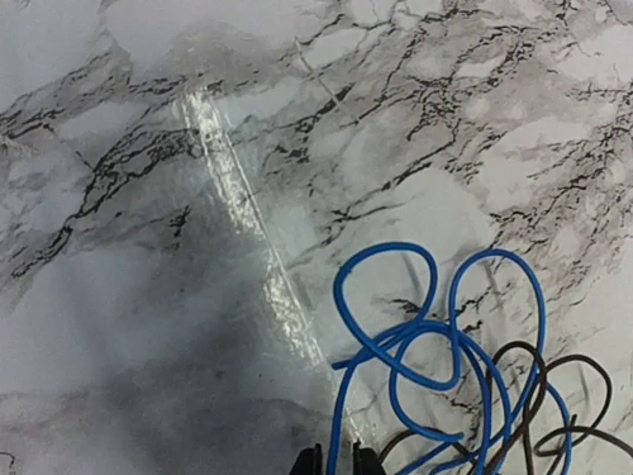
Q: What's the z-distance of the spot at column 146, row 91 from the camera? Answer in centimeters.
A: The z-distance from the camera to the spot at column 146, row 91 is 10.3 cm.
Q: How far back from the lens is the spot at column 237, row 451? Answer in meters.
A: The spot at column 237, row 451 has a depth from the camera of 0.101 m.
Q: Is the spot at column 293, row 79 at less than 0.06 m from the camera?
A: no
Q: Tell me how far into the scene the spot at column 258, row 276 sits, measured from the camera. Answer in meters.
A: The depth of the spot at column 258, row 276 is 0.105 m.
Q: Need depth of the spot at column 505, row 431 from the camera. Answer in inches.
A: Measured from the camera, the spot at column 505, row 431 is 4.4 in away.
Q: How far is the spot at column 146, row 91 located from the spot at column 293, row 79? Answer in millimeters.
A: The spot at column 293, row 79 lies at a distance from the spot at column 146, row 91 of about 40 mm.
